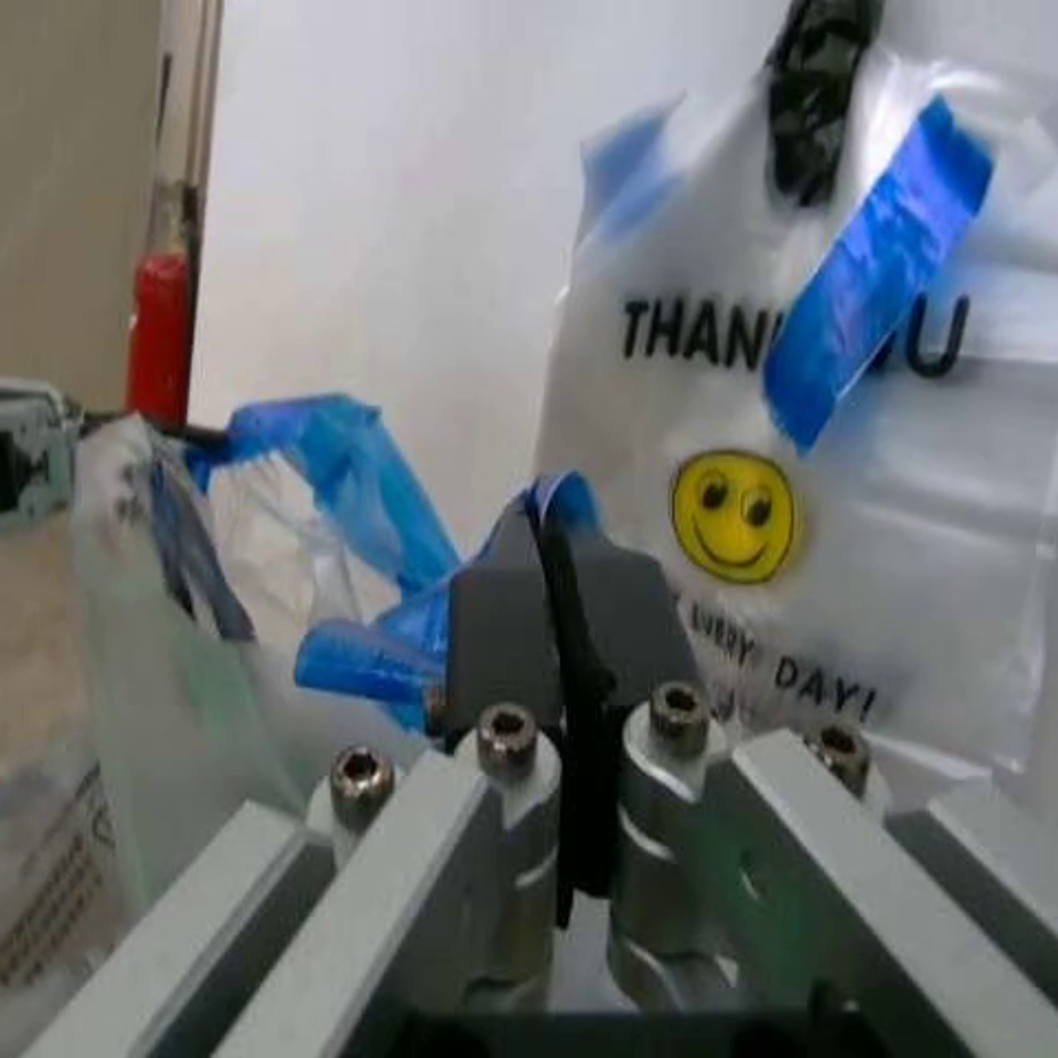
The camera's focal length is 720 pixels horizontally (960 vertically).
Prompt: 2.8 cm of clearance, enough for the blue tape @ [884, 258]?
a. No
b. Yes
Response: a

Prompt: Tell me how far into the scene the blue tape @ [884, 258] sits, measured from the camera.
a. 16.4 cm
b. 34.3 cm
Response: b

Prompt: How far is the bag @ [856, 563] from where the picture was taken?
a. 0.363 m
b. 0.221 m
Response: a

